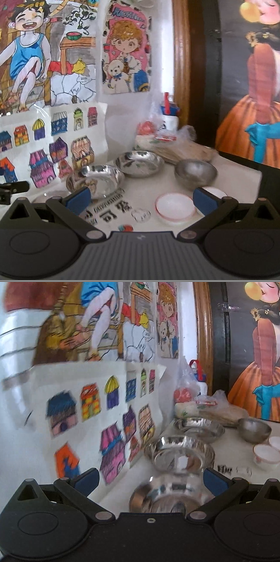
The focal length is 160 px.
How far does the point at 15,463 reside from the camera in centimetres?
13.1

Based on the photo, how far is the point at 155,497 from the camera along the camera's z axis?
0.863 ft

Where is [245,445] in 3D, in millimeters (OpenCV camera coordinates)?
(321, 68, 411)

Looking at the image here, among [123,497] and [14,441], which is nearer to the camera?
[14,441]

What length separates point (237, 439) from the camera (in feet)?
1.46

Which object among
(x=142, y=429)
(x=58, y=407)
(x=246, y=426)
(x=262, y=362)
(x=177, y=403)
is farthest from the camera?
(x=262, y=362)

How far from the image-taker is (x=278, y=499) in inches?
2.22

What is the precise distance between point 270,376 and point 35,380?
1.08 metres

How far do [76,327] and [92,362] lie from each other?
60mm

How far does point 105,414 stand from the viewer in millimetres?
266

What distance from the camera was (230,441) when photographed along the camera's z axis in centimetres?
44.3

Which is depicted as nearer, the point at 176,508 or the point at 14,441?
the point at 14,441

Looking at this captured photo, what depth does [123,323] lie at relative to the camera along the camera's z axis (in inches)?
10.60

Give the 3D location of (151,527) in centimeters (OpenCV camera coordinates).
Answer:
(0.4, 3.9, 5.1)

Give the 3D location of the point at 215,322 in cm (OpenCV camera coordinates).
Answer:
(43.1, -60.5, 74.7)

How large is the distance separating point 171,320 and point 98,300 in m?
0.41

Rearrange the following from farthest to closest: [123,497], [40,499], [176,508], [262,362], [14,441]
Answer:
[262,362] → [123,497] → [176,508] → [14,441] → [40,499]

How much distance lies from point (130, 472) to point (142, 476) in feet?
0.10

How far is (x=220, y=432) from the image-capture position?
47.5cm

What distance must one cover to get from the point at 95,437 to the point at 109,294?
0.804ft

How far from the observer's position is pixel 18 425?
133 millimetres

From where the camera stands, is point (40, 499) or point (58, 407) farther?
point (58, 407)

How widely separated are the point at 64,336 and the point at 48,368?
0.152ft
